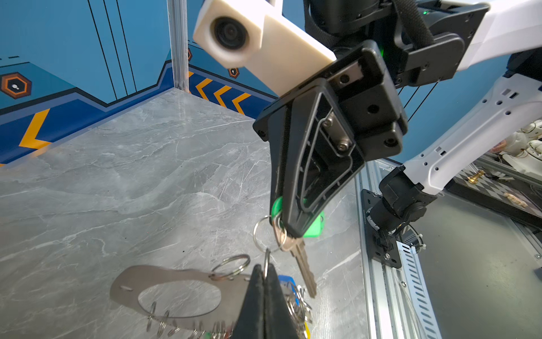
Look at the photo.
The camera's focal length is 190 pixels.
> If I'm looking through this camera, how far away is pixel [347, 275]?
0.367 m
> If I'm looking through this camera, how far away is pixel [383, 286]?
0.368 m
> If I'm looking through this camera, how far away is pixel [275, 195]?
0.111 m
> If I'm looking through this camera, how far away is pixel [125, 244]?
0.316 m
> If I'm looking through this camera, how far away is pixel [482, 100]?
0.313 m
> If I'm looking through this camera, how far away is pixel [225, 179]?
0.463 m
